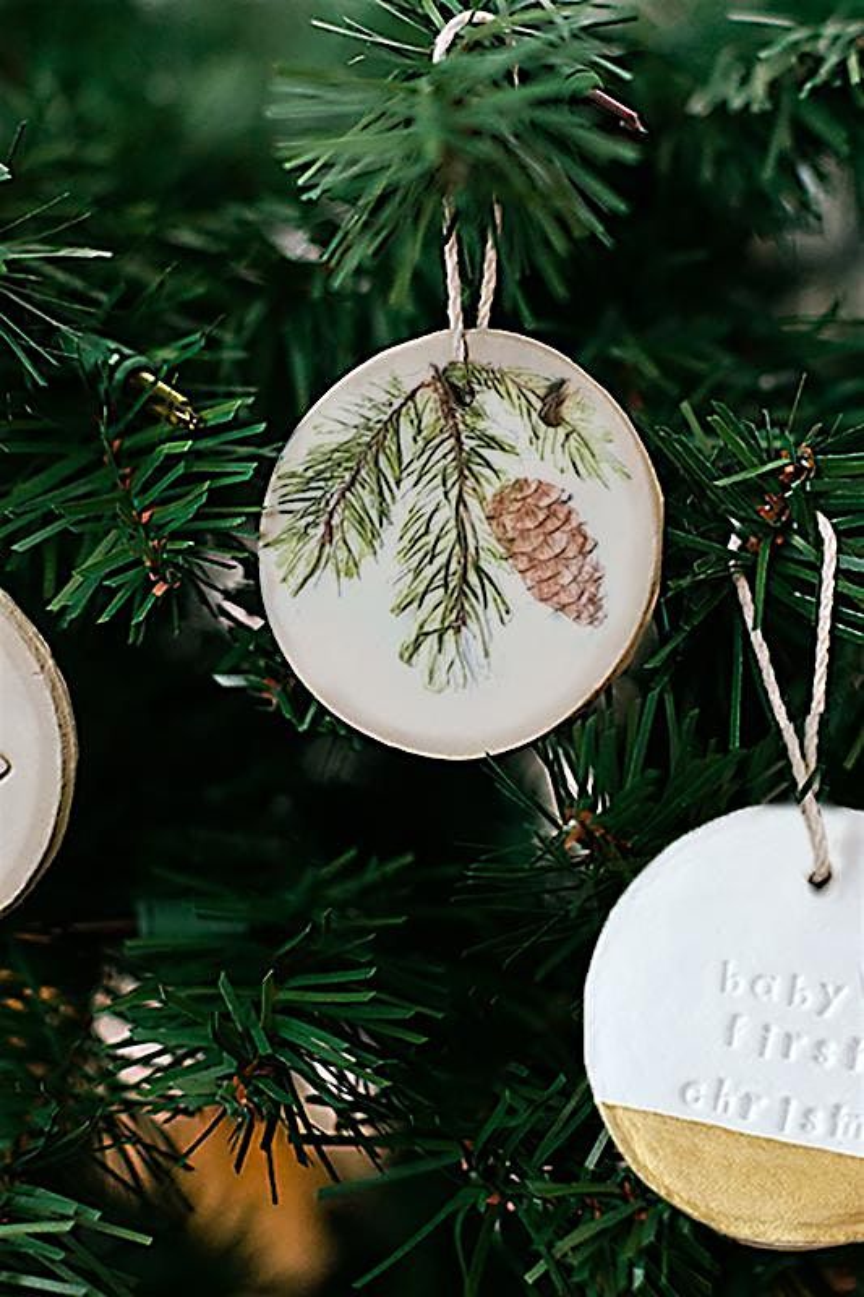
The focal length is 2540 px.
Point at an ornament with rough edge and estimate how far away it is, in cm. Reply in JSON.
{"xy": [462, 543], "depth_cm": 46.4}
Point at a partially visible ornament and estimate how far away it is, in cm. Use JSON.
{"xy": [741, 999], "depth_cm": 44.8}
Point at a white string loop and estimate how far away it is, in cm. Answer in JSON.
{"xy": [817, 696], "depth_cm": 44.8}
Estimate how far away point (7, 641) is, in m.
0.46
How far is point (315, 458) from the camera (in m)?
0.47
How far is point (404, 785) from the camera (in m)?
0.56
